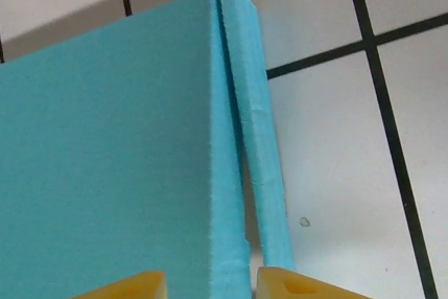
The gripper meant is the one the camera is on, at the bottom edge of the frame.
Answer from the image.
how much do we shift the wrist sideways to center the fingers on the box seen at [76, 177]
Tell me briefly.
Should be 5.2 cm to the left.
